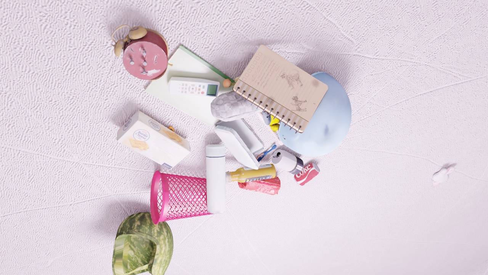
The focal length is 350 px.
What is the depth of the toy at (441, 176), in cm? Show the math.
Edge pixels: (432, 182), (454, 168)
Real size across the view ≈ 11.7 cm
Size in the image = √((454 − 432)² + (182 − 168)²) = 26 px
Distance from the camera = focal length × real size ÷ size in the image = 350 × 11.7 ÷ 26 = 157.5 cm
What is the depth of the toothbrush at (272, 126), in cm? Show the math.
Edge pixels: (264, 111), (281, 145)
Real size across the view ≈ 13.0 cm
Size in the image = √((281 − 264)² + (145 − 111)²) = 38 px
Distance from the camera = focal length × real size ÷ size in the image = 350 × 13.0 ÷ 38 = 119.7 cm
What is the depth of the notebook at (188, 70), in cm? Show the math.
Edge pixels: (153, 80), (216, 122)
Real size across the view ≈ 22.7 cm
Size in the image = √((216 − 153)² + (122 − 80)²) = 76 px
Distance from the camera = focal length × real size ÷ size in the image = 350 × 22.7 ÷ 76 = 104.5 cm
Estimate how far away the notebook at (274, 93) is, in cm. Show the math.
Edge pixels: (246, 66), (315, 110)
Real size across the view ≈ 22.3 cm
Size in the image = √((315 − 246)² + (110 − 66)²) = 82 px
Distance from the camera = focal length × real size ÷ size in the image = 350 × 22.3 ÷ 82 = 95.2 cm
